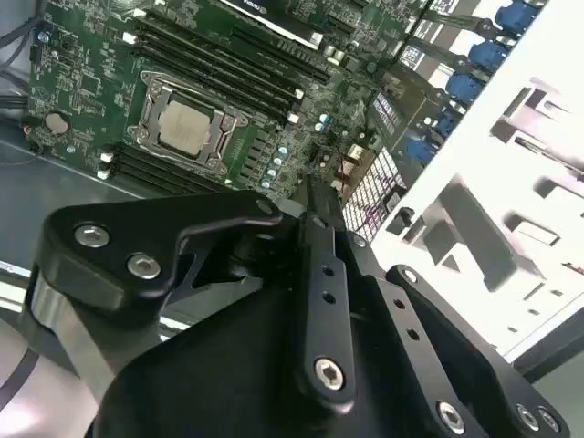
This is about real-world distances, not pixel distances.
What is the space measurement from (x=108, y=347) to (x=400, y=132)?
0.691ft

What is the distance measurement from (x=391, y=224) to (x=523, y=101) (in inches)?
7.18

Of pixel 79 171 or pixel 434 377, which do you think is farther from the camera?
pixel 79 171

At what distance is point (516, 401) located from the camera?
0.270ft

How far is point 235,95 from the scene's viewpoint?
0.325 meters

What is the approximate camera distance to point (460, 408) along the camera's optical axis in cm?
6.9

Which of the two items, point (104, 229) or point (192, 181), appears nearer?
point (104, 229)

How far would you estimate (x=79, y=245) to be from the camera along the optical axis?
0.071 meters

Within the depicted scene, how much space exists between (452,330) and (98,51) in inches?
13.63

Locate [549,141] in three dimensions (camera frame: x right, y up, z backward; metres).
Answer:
(0.253, 0.073, -0.349)

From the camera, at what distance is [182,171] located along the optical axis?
1.203ft

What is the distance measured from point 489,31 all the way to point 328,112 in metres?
0.159

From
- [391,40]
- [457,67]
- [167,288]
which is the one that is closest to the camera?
[167,288]

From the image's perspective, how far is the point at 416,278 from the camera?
121 millimetres

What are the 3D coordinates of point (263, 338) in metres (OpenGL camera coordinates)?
(-0.006, -0.026, -0.076)

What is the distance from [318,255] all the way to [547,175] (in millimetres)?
374

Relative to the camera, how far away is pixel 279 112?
0.330 metres

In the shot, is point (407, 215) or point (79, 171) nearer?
point (407, 215)

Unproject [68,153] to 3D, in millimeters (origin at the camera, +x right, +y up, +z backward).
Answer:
(-225, 63, -363)

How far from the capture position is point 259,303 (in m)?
0.086

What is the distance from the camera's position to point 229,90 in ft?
1.060

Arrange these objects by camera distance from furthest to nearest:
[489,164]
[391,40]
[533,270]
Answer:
1. [489,164]
2. [391,40]
3. [533,270]

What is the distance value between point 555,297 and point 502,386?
0.489 metres
